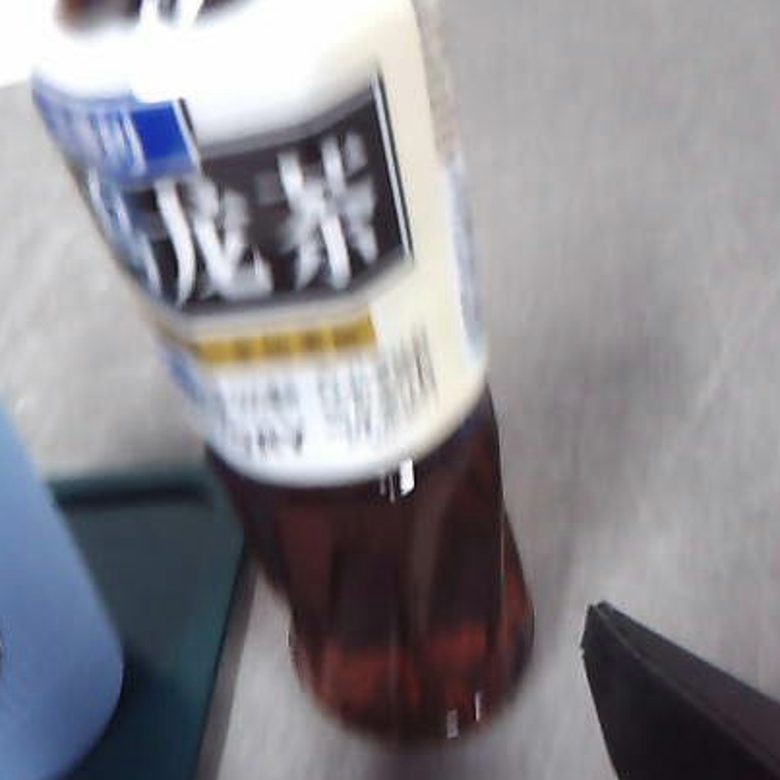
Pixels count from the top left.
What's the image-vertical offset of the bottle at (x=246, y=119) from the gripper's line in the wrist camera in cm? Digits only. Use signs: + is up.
6.9

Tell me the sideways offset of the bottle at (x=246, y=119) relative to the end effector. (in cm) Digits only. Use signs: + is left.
0.6

